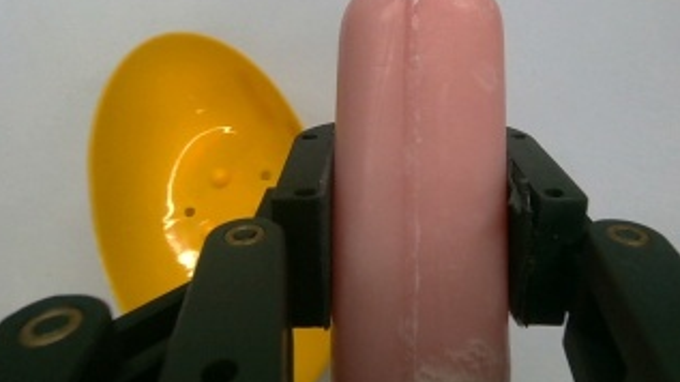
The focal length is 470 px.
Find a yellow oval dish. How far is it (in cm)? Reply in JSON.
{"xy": [187, 174], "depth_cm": 17.6}
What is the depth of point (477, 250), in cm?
8.0
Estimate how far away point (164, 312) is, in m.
0.072
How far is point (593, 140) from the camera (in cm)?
22.2
